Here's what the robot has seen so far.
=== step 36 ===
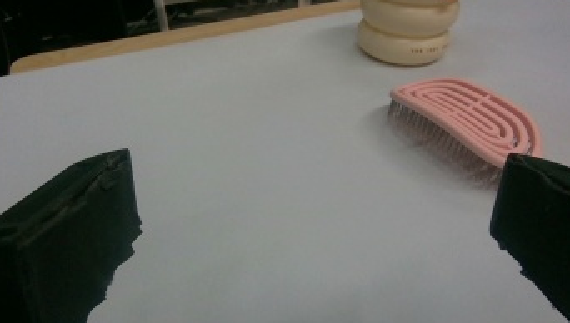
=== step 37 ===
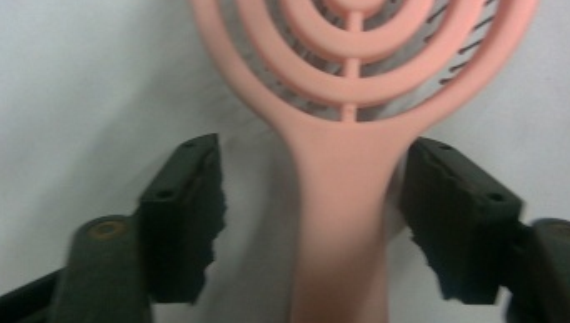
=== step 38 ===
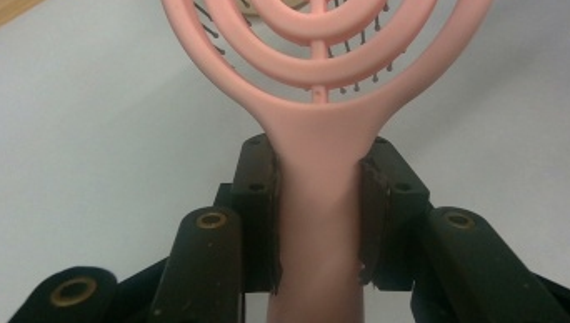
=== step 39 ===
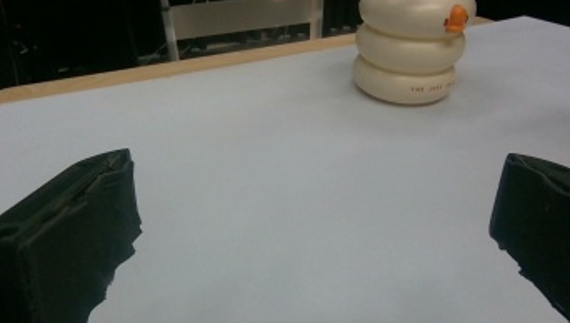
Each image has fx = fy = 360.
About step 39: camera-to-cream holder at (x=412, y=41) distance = 314 millimetres
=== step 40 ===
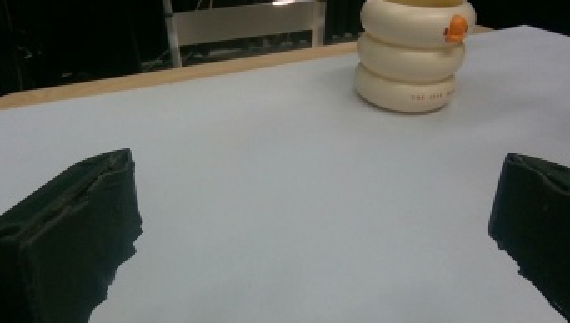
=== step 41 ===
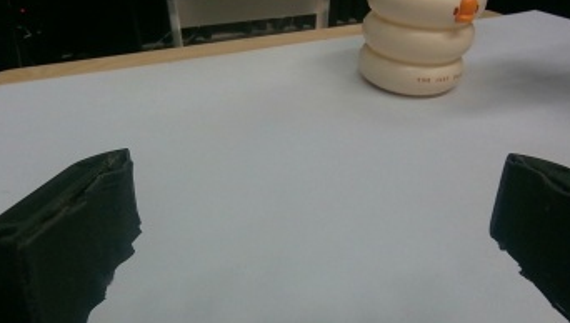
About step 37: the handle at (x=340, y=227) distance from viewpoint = 83 millimetres
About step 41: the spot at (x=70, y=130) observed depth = 290 millimetres
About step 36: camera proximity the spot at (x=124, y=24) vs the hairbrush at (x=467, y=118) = the hairbrush at (x=467, y=118)
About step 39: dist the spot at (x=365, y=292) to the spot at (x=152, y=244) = 124 millimetres
